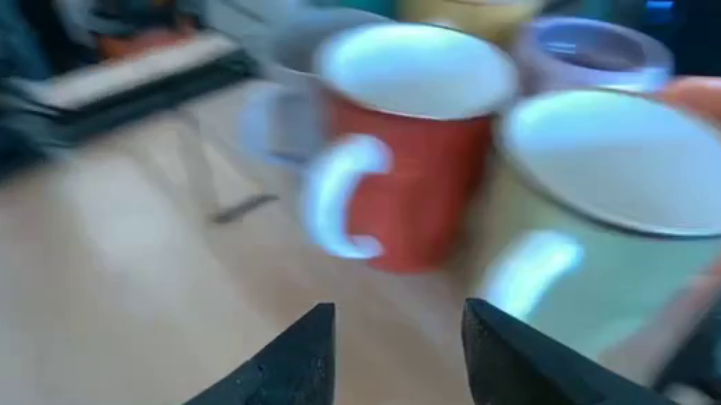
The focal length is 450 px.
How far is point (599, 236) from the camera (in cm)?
15.7
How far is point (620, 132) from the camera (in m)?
0.20
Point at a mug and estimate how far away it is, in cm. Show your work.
Position in the image: (610, 248)
Edges: (505, 160), (704, 269)
Size in the image = sqrt((704 - 505)**2 + (269 - 160)**2) = 227 px
Actual size ~ 8.2 cm
Distance from the camera = focal length * actual size / size in the image = 450 * 8.2 / 227 = 16.3 cm
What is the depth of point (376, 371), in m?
0.39
